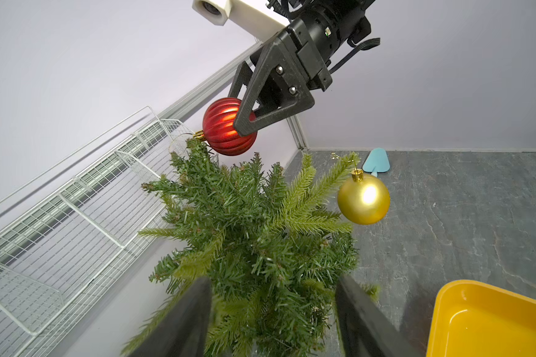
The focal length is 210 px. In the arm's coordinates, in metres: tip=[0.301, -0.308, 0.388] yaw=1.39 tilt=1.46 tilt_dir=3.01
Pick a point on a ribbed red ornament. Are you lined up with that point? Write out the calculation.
Ribbed red ornament: pixel (222, 129)
Spot straight below the gripper: below the image
Gap right in the image: about -0.031 m
Gap up in the image: about 0.127 m
Image right, in the arm's axes = (cos(yaw), sin(yaw)) = (cos(1.39), sin(1.39)) = (0.180, 0.984)
Image up, in the arm's axes = (-sin(yaw), cos(yaw)) = (-0.984, 0.180)
Move = gap right * image right + gap up * image up = -0.031 * (0.180, 0.984) + 0.127 * (-0.984, 0.180) = (-0.131, -0.008) m
Goal = tip + move = (0.301, -0.308) + (-0.131, -0.008) = (0.170, -0.316) m
Length of the move = sqrt((-0.131)^2 + (-0.008)^2) = 0.131 m
Lined up (within 0.02 m)? 0.131 >= 0.02, so no
